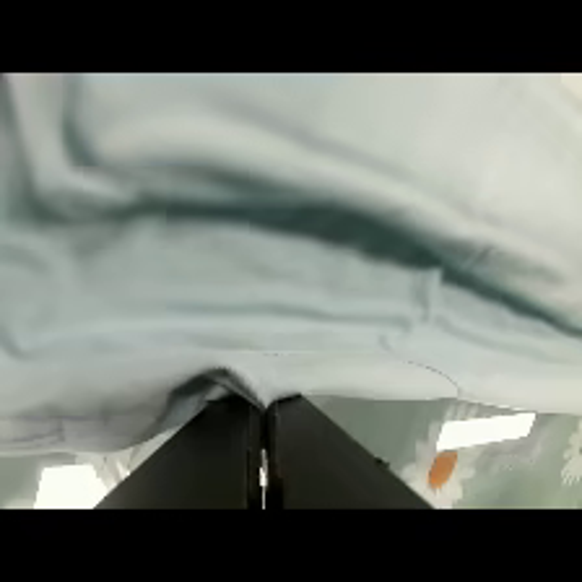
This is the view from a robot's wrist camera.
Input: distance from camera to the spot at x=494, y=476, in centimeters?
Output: Roughly 58.3 centimeters.
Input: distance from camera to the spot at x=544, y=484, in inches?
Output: About 25.9 inches from the camera.
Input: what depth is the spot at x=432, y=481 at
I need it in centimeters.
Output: 51.5 centimeters.
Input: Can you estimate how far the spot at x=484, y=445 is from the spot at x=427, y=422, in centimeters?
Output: ~10.2 centimeters
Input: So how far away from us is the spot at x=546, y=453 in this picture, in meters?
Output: It's roughly 0.636 meters from the lens.
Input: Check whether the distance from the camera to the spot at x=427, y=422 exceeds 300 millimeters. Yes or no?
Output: Yes
